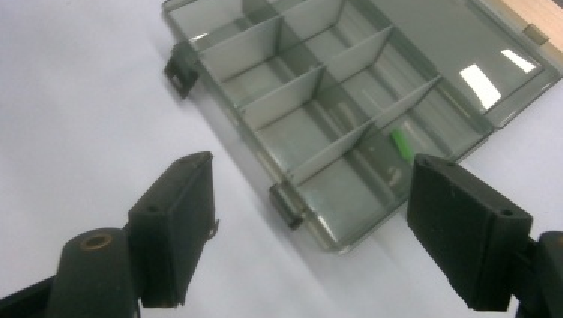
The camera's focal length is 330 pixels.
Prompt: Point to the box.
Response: (x=400, y=144)

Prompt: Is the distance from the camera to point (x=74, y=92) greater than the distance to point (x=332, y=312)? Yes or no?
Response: yes

